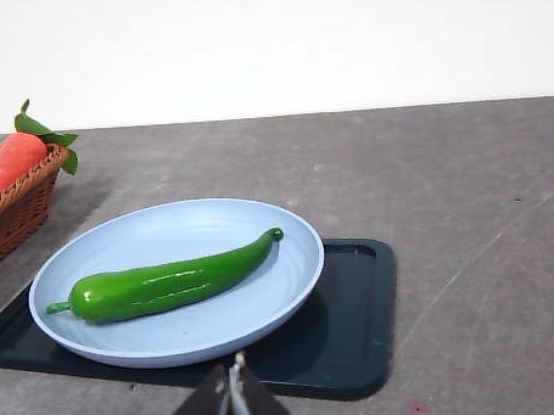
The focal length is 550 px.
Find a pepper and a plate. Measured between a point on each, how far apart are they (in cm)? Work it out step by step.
Pepper: at (121, 295), depth ≈ 35.2 cm
Plate: at (180, 230), depth ≈ 45.1 cm
Difference in the image plane ≈ 5.8 cm
Depth difference = 45.1 - 35.2 = 9.9 cm
Total distance = sqrt(difference in the image plane^2 + depth difference^2) = sqrt(5.8^2 + 9.9^2) = 11.5 cm
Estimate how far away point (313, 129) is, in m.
0.674
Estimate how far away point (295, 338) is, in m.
0.337
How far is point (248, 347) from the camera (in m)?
0.336
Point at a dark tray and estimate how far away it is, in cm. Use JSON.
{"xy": [330, 352], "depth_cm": 32.1}
